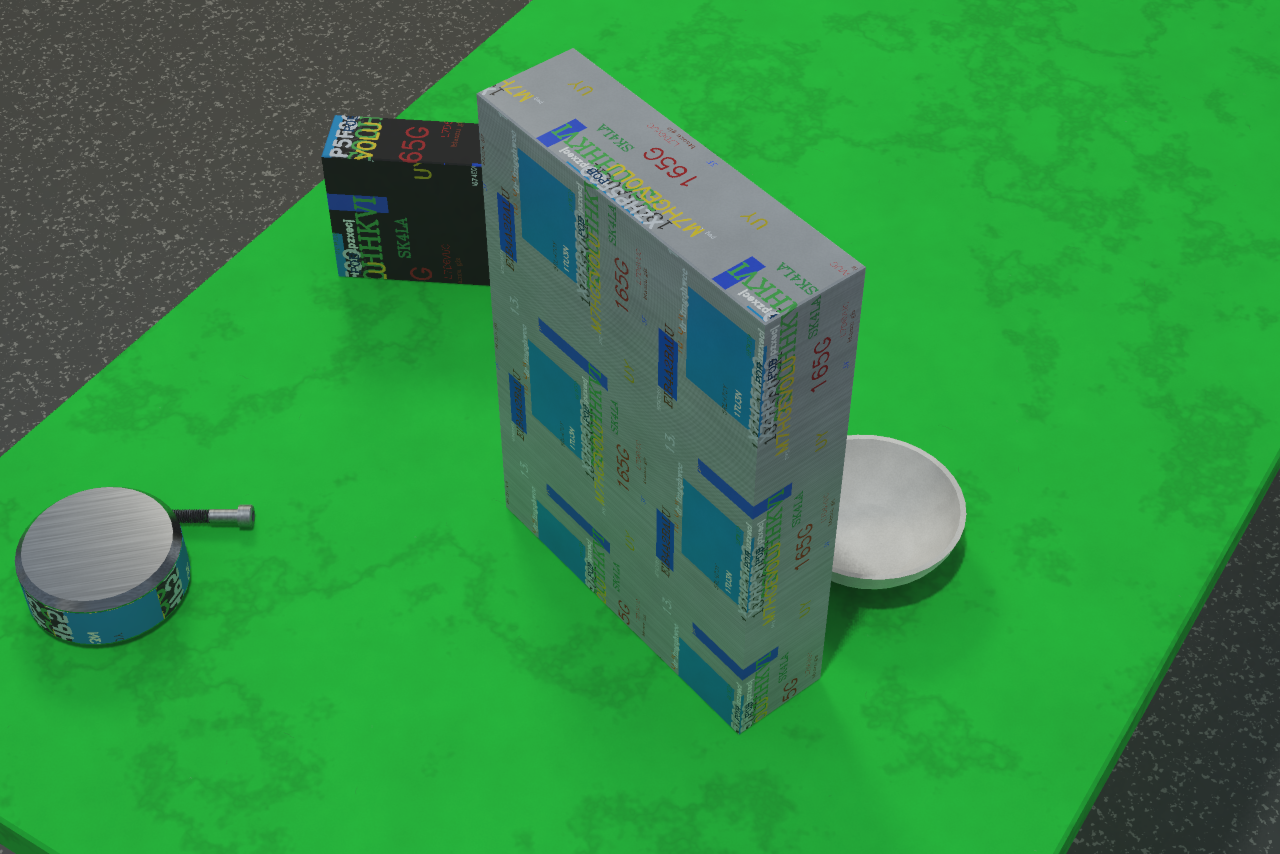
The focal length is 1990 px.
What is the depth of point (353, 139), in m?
1.160
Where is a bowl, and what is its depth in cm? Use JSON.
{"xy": [894, 514], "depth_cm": 107.9}
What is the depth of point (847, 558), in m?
1.057
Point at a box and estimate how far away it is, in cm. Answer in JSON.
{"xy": [668, 379], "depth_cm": 86.7}
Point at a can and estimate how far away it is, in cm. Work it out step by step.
Pixel: (103, 565)
Endpoints: (23, 592), (183, 539)
Size in pixels = sqrt((183 - 23)^2 + (592 - 539)^2) = 169 px
Actual size: about 8.3 cm
Distance = focal length * actual size / size in pixels = 1990 * 8.3 / 169 = 97.7 cm
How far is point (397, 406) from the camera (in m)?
1.140
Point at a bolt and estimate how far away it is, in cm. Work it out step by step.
Pixel: (219, 516)
Endpoints: (176, 516), (254, 516)
Size in pixels = 254 - 176 = 78 px
Actual size: about 4.3 cm
Distance = focal length * actual size / size in pixels = 1990 * 4.3 / 78 = 109.7 cm
